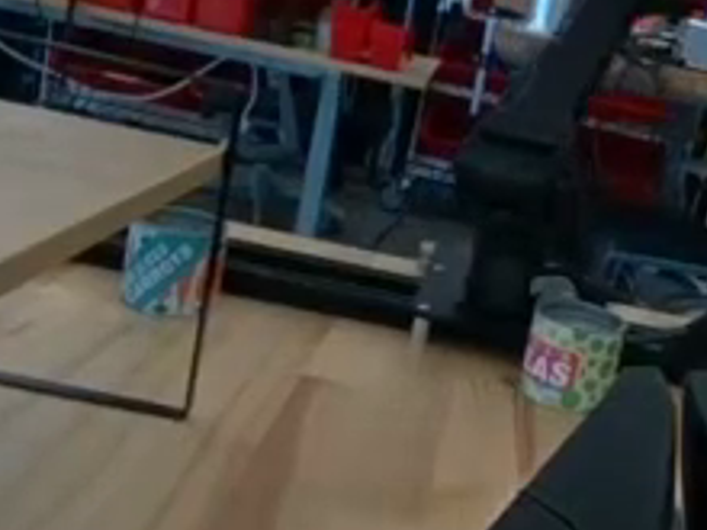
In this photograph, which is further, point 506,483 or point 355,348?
point 355,348

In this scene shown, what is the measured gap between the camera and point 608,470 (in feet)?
0.26

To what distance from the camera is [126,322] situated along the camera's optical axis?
720mm

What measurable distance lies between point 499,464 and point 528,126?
264mm

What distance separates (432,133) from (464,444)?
9.388 ft

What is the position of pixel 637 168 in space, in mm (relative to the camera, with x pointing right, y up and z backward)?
(869, 297, -3101)

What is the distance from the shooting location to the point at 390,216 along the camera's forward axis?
140.22 inches

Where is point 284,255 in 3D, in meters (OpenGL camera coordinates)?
(-0.051, 0.008, -0.878)

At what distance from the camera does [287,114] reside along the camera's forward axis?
361.8 cm

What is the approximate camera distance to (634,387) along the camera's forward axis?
0.10m

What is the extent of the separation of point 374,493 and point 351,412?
9.4cm

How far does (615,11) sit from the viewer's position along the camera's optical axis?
797 mm

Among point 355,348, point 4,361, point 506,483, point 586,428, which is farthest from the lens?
point 355,348

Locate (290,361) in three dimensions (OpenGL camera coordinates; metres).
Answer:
(-0.037, -0.062, -0.702)

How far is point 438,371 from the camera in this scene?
72.1 centimetres

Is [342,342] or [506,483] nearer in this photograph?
[506,483]

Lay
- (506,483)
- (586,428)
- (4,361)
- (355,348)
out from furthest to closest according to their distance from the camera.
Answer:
(355,348), (4,361), (506,483), (586,428)

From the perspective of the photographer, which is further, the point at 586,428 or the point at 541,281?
the point at 541,281

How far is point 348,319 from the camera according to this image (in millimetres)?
797

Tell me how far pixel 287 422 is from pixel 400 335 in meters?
0.19

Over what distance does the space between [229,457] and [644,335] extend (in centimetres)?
37.0

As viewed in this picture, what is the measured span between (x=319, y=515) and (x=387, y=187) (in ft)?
10.09

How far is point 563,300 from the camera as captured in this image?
2.338 ft
